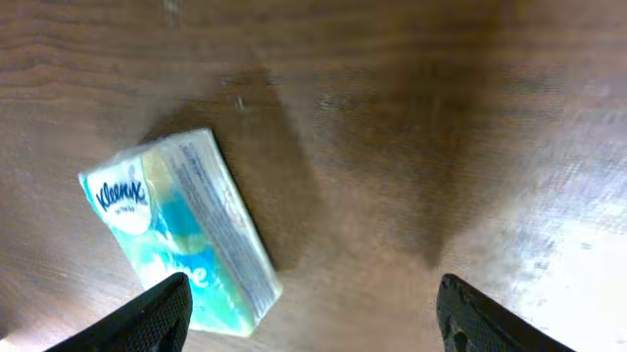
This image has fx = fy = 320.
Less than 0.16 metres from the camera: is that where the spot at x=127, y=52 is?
yes
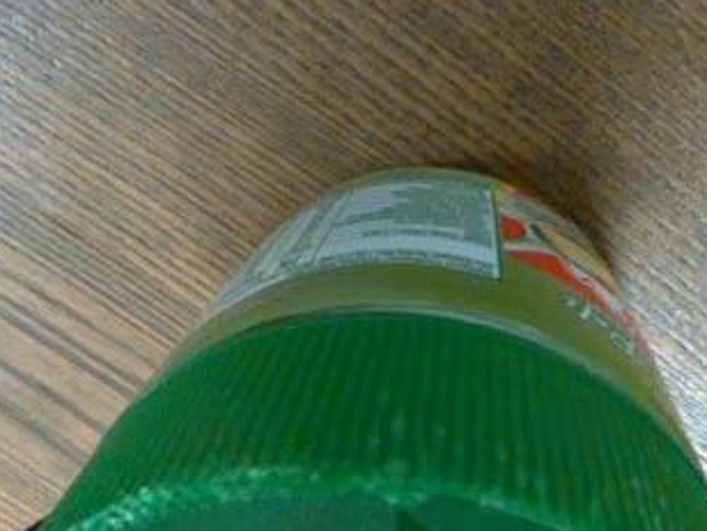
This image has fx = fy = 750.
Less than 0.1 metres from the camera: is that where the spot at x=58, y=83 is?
no
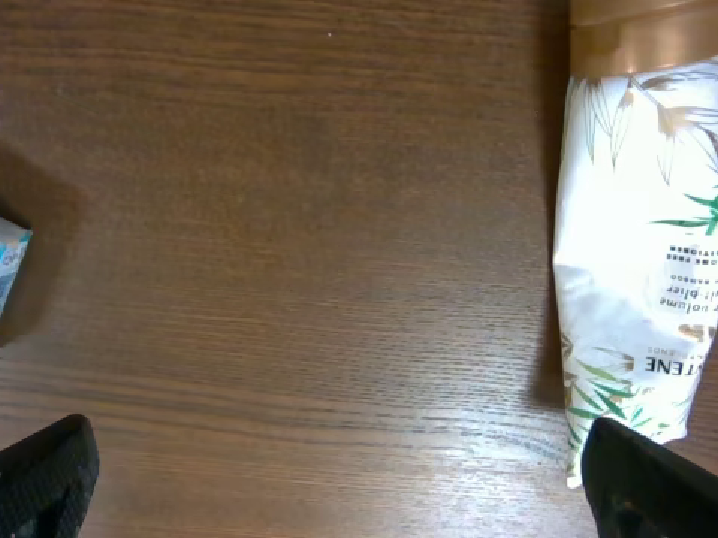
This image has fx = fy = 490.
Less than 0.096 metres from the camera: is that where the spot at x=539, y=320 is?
no
